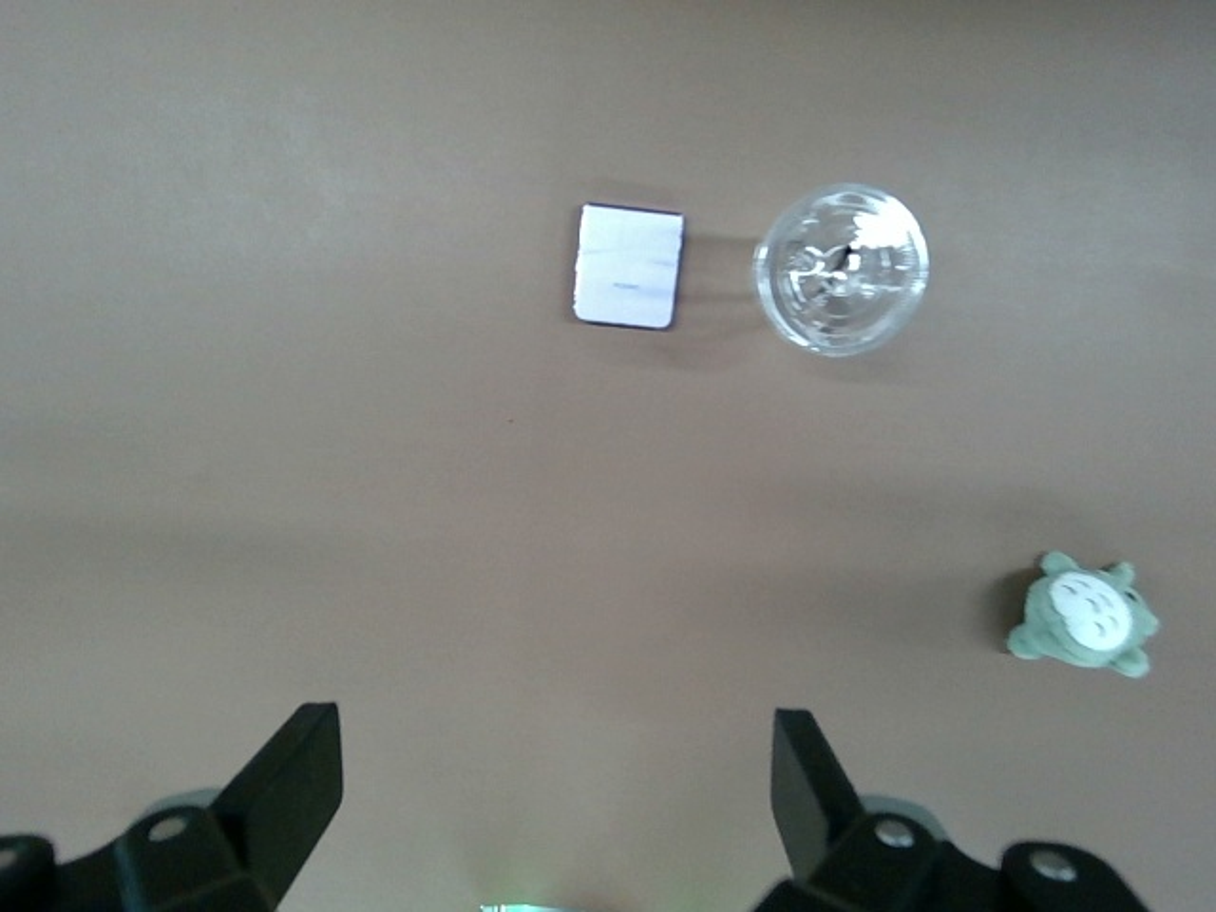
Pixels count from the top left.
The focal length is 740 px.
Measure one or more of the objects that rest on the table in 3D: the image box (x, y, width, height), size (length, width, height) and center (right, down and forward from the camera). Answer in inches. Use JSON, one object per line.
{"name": "green plush toy", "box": [1007, 551, 152, 127], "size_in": [3.7, 3.3, 3.0], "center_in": [15.1, 5.0, 23.0]}

